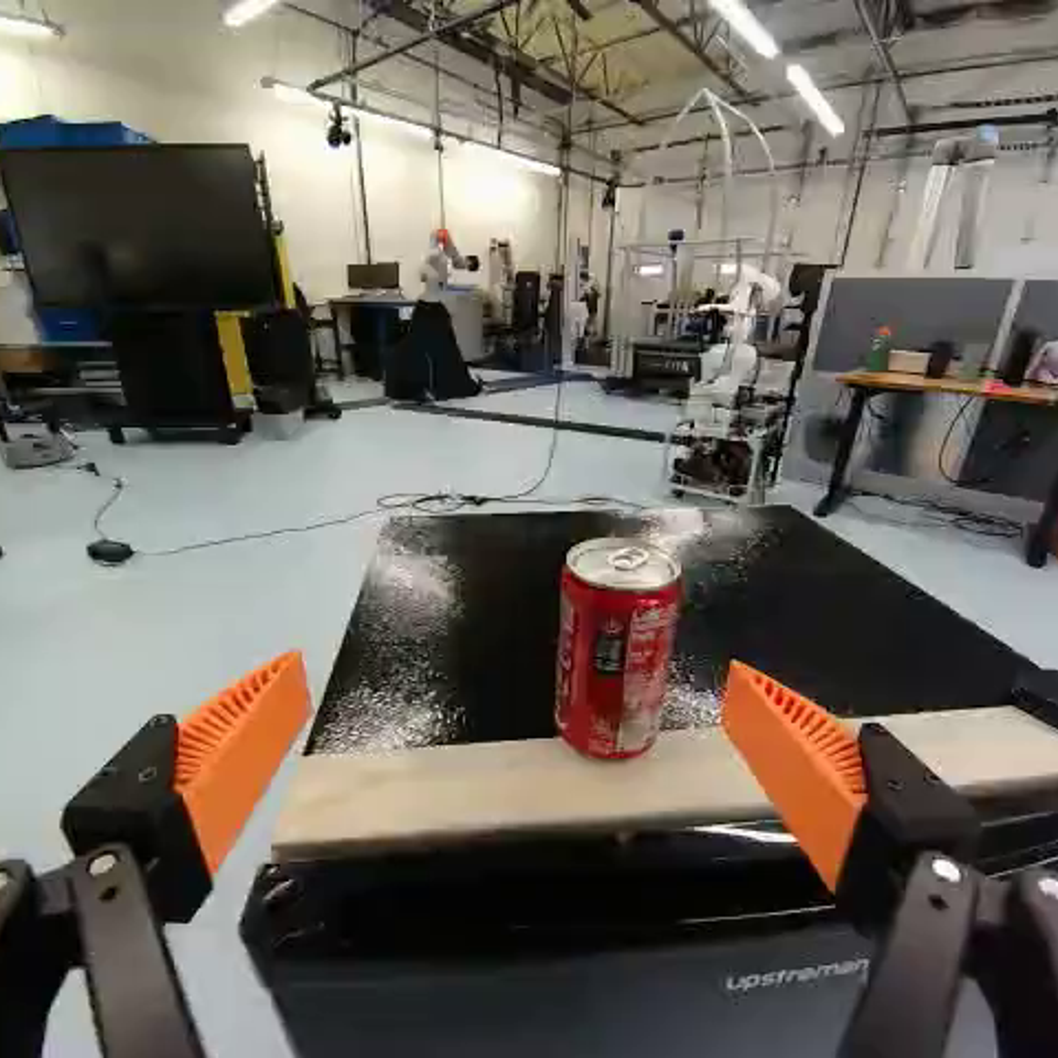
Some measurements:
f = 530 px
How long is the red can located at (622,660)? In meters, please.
approximately 0.110 m
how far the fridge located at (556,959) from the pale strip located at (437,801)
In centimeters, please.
approximately 8.1 cm
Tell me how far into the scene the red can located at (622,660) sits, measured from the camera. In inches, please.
approximately 9.4 in
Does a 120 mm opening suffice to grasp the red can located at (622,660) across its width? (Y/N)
Y
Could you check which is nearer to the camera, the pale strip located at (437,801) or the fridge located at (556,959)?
the fridge
